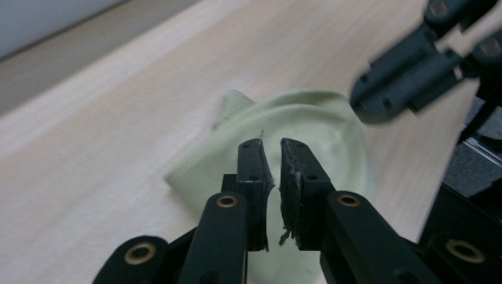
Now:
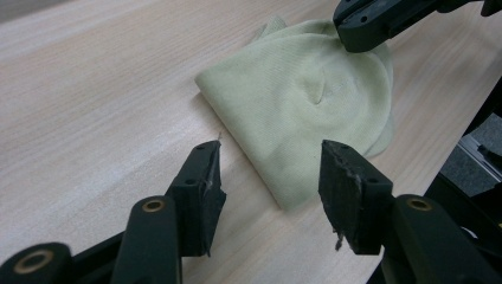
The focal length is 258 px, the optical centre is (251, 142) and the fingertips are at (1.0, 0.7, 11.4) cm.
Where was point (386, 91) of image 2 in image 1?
[359, 146]
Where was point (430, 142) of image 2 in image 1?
[414, 183]
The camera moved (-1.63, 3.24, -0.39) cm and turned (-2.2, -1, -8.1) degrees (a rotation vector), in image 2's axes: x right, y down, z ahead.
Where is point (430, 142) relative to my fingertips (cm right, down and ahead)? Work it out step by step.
Same point in image 1: (414, 183)
Lens distortion: small
Corrected for the turn = (414, 183) rotated by (2.2, 1, 8.1) degrees = (412, 196)
Parallax in y = 196 - 142 = 54 px
Pixels from centre = 196 - 142 = 54 px
Depth = (focal length × move down - pixels from centre × move ahead) / parallax = (258 × 3.24 - 54 × (-0.39)) / 54 = (835.92 - (-21.06)) / 54 = 856.98 / 54 = 15.9 cm
Right of the camera ≈ 11.2 cm
Down from the camera ≈ 0.0 cm
Offset = (right, down, depth) - fingertips = (11.2, 0.0, 15.9) - (1.0, 0.7, 11.4) = (10.2, -0.7, 4.5) cm
Between the fingers? no
